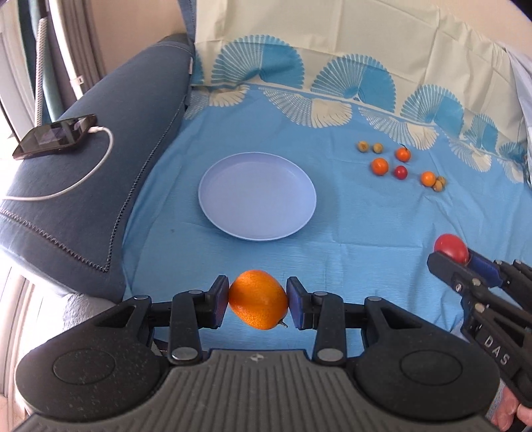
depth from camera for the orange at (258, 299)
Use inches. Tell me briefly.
5.1 in from the camera.

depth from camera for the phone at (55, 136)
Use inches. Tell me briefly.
9.9 in from the camera.

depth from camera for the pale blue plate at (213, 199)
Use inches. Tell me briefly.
15.7 in from the camera.

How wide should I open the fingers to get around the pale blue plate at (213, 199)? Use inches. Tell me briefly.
Somewhere near 7.6 in.

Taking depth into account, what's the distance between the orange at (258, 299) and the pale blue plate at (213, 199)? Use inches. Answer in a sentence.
It comes to 11.4 in.

